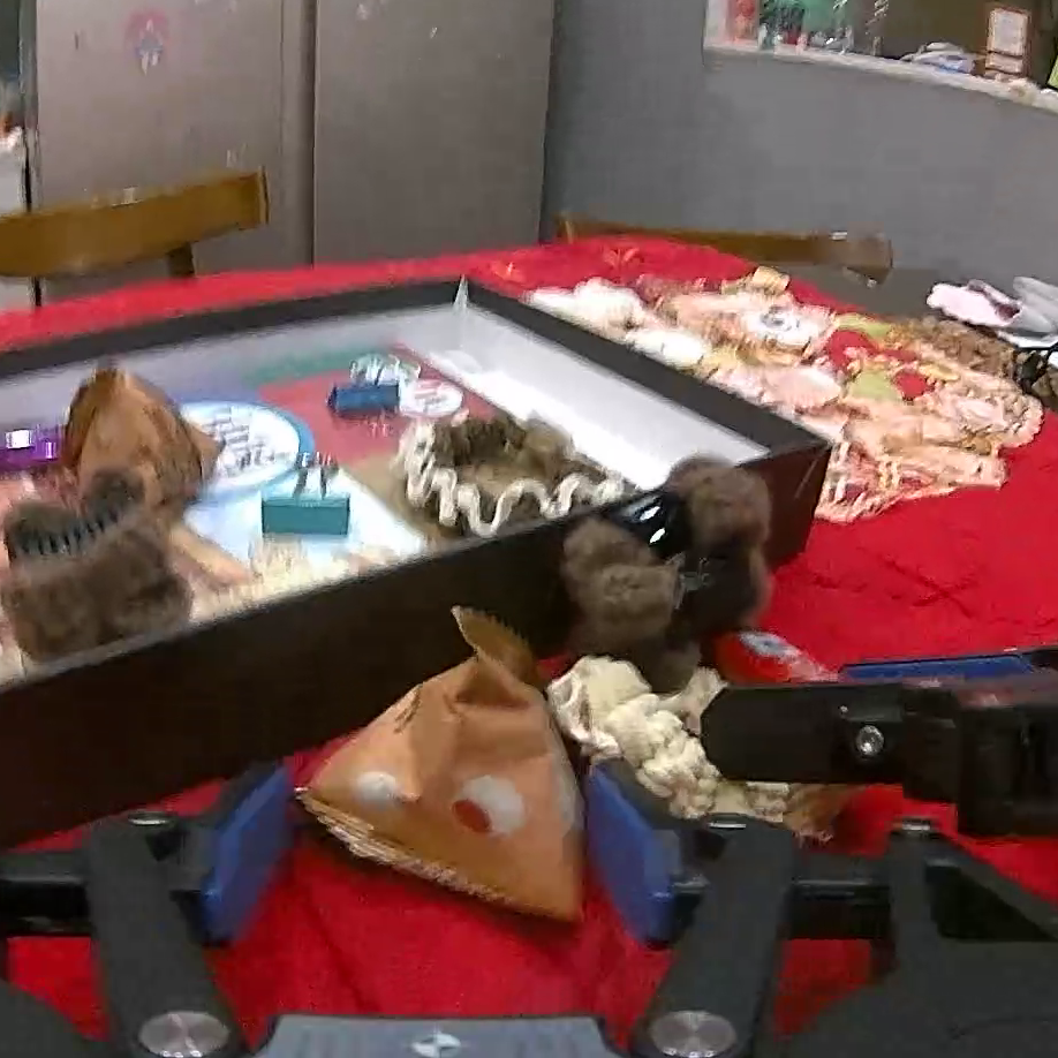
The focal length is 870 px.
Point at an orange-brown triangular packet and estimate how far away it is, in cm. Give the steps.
Position in the image: (458, 787)
Endpoints: (390, 705), (585, 877)
Size in pixels = sqrt((585 - 390)^2 + (877 - 705)^2) = 260 px
Actual size ≈ 4.5 cm
Distance = focal length * actual size / size in pixels = 870 * 4.5 / 260 = 15.1 cm
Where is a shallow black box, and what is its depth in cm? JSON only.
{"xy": [166, 712], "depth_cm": 16.0}
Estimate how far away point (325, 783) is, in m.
0.149
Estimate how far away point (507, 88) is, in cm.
138.4
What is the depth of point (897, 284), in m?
0.810
